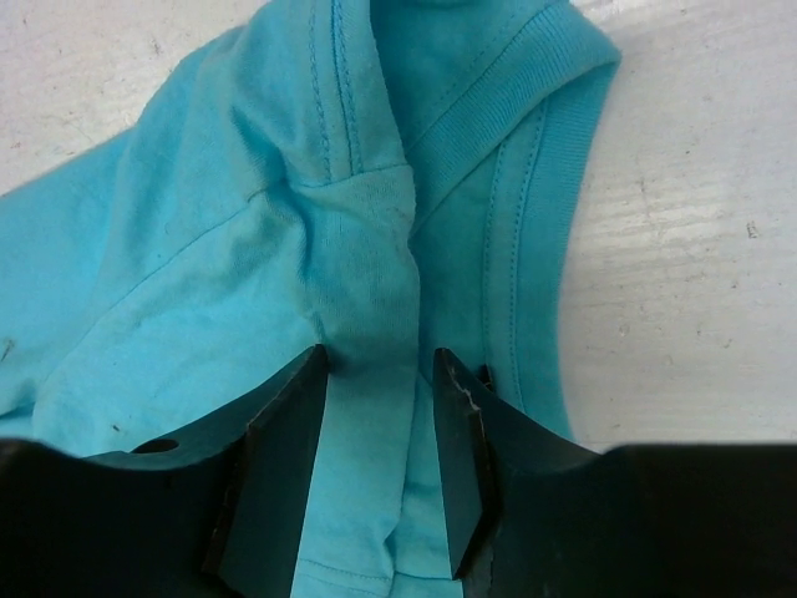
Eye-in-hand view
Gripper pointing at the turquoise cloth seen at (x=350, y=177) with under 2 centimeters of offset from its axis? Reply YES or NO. NO
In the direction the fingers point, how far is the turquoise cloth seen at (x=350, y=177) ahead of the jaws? 0.018 meters
